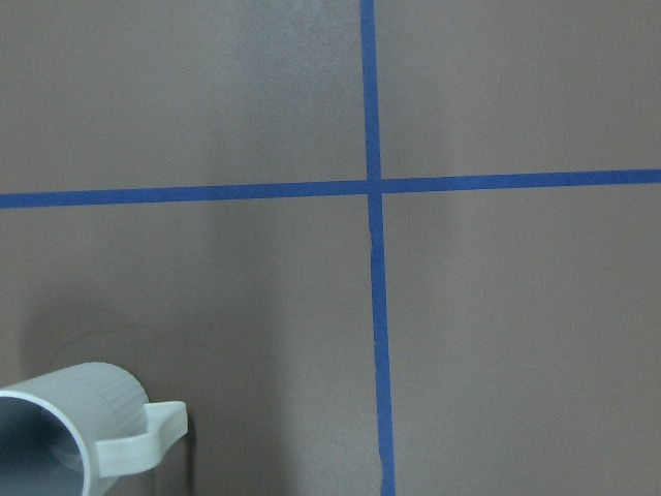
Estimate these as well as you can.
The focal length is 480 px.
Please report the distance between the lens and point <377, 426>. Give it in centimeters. About 32.8 centimeters from the camera.
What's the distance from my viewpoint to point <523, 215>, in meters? It's roughly 0.336 meters from the lens.
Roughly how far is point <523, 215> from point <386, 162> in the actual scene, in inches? About 4.1 inches, straight-line.
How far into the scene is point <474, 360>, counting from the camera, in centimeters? I'd estimate 33.1 centimeters.
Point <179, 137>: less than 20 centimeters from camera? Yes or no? No.
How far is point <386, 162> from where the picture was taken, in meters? It's about 0.337 meters away.
